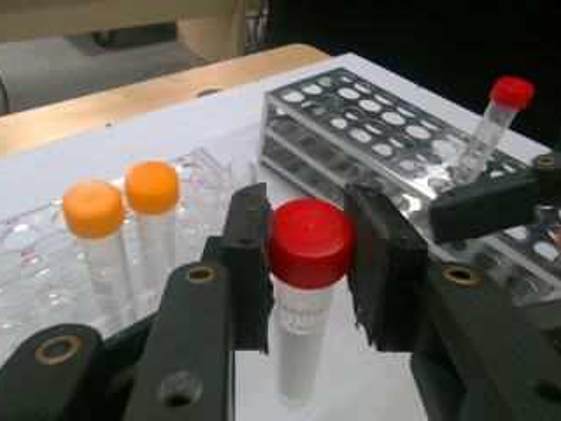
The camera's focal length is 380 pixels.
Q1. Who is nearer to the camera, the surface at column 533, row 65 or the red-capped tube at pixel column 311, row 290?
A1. red-capped tube at pixel column 311, row 290

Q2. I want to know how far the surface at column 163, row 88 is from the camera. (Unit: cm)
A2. 48.3

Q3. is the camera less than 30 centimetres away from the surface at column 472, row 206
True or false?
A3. True

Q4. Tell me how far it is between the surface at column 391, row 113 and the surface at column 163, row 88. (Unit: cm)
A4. 30.3

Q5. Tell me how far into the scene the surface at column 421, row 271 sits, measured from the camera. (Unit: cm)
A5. 7.7

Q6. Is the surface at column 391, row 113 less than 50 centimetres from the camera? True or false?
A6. True

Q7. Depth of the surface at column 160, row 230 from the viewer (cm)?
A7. 15.8

